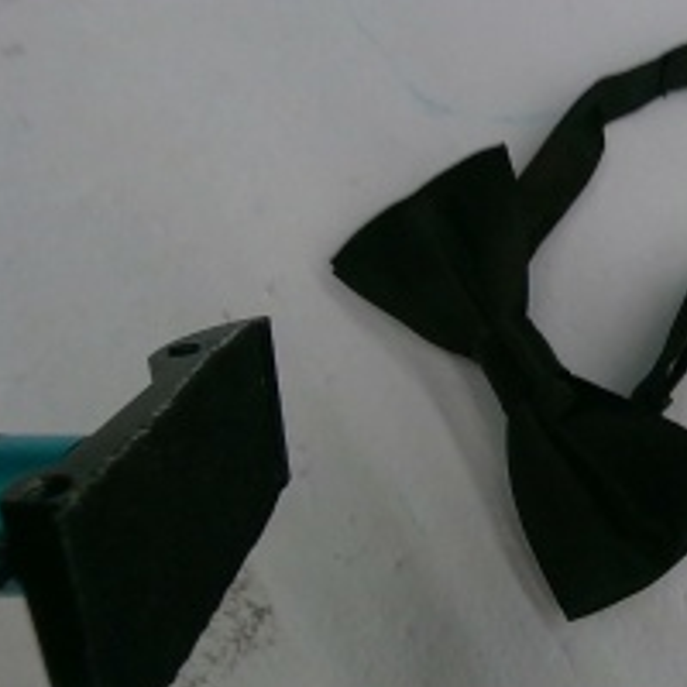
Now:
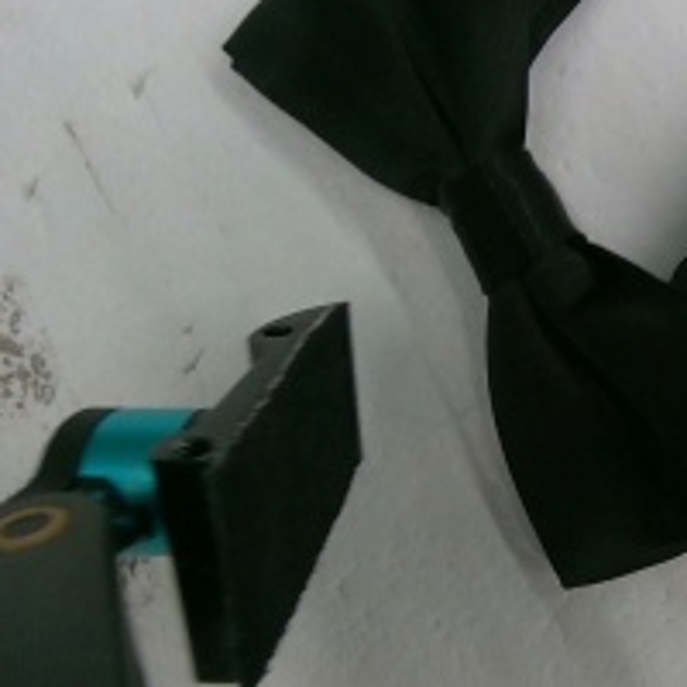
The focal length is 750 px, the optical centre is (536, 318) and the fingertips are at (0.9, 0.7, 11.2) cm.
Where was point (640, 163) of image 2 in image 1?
[603, 324]
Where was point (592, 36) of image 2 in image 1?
[567, 244]
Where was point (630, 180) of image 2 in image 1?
[597, 335]
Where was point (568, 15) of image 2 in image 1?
[550, 231]
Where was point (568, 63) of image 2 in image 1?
[552, 261]
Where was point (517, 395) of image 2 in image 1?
[530, 480]
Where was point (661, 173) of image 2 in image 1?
[617, 330]
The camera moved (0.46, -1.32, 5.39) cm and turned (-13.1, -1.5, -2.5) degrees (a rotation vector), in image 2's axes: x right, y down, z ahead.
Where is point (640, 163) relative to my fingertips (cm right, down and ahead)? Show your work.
In image 1: (603, 324)
Lens distortion: small
Corrected for the turn = (603, 324) rotated by (13.1, 1.5, 2.5) degrees = (628, 153)
Disparity in x = 628 - 640 = -12 px
Pixels from centre = 628 - 536 = 92 px
Depth = (focal length · move right - pixels from centre · move ahead) / disparity = (750 · 0.46 - 92 · 5.39) / (-12) = (345 - 495.88) / (-12) = -150.88 / (-12) = 12.6 cm
Right of the camera = (x - centre x) · depth / focal length = (640 - 536) · 12.6 / 750 = 1.7 cm
Down from the camera = (y - centre y) · depth / focal length = (163 - 318) · 12.6 / 750 = -2.6 cm
From the fingertips = (right, down, depth) - fingertips = (1.7, -2.6, 12.6) - (0.9, 0.7, 11.2) = (0.8, -3.3, 1.4) cm
Is that point where the fingertips would close? no
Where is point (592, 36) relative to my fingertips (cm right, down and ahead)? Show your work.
In image 1: (567, 244)
Lens distortion: small, but the shift is too small to rely on once the turn is undone
Estimated depth ≈ 11.9 cm
Right of the camera = (x - centre x) · depth / focal length = (592 - 536) · 11.9 / 750 = 0.9 cm
Down from the camera = (y - centre y) · depth / focal length = (36 - 318) · 11.9 / 750 = -4.5 cm
From the fingertips = (right, down, depth) - fingertips = (0.9, -4.5, 11.9) - (0.9, 0.7, 11.2) = (0.0, -5.2, 0.7) cm
Is that point where the fingertips would close? no
